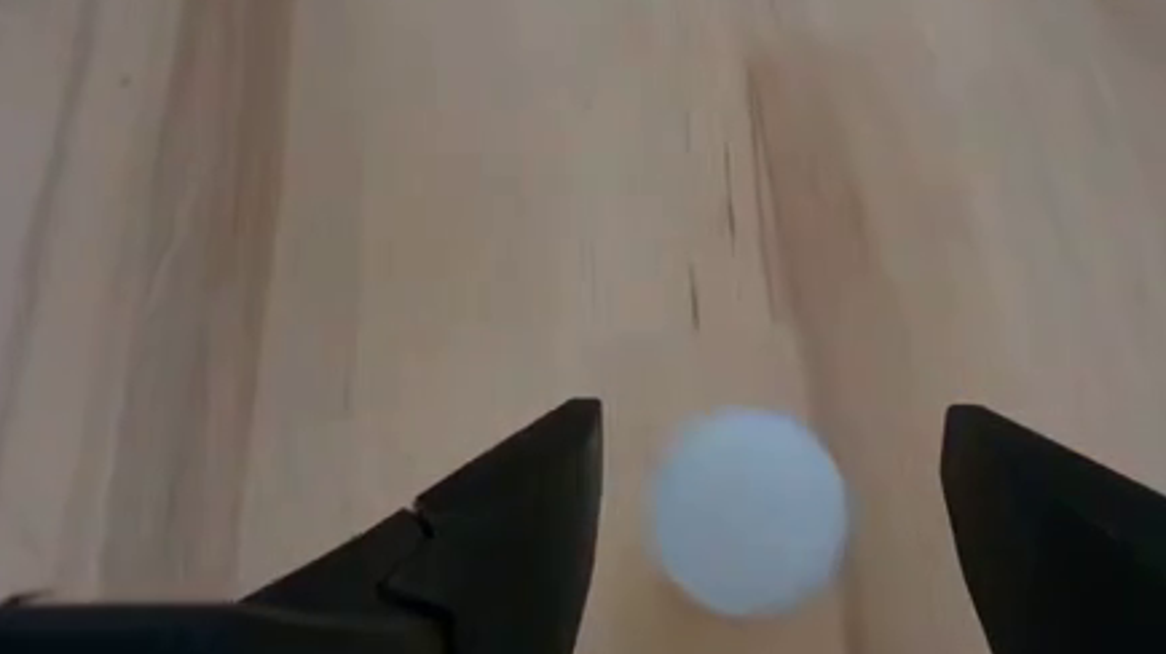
[INFO] camera range to the cap at (751, 518): 113 mm
[INFO] the cap at (751, 518) breadth: 26 mm
